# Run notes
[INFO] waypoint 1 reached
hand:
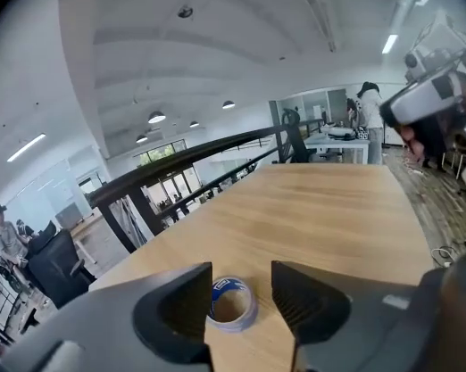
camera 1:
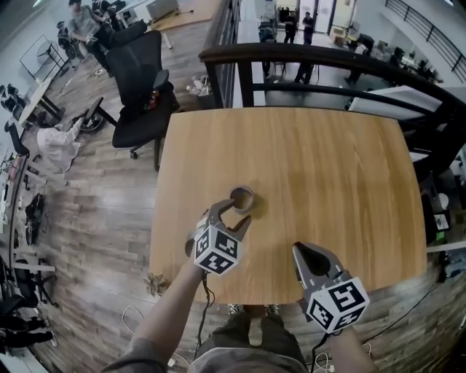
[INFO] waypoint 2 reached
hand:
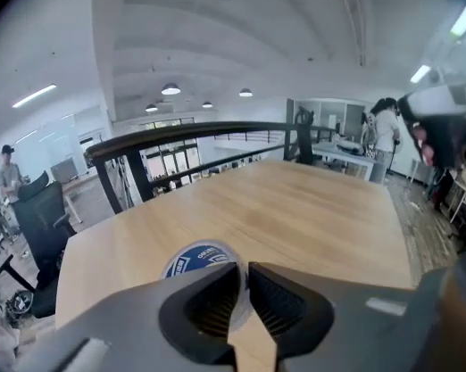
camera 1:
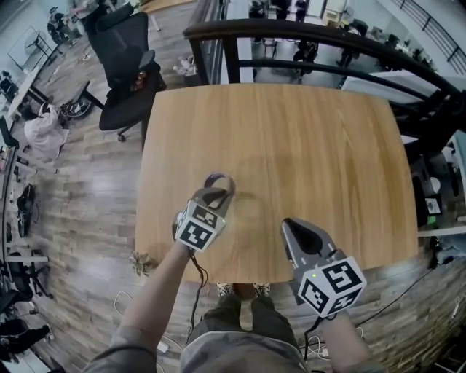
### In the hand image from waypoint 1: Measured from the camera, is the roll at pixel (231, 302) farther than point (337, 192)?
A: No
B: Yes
A

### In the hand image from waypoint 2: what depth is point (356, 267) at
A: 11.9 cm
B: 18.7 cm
B

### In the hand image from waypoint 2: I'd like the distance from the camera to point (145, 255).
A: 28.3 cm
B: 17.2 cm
A

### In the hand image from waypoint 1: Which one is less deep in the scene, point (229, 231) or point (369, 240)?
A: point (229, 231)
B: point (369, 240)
B

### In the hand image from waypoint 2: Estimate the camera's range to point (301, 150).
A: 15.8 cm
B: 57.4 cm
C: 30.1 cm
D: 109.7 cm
D

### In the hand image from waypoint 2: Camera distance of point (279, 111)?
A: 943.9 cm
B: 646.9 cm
B

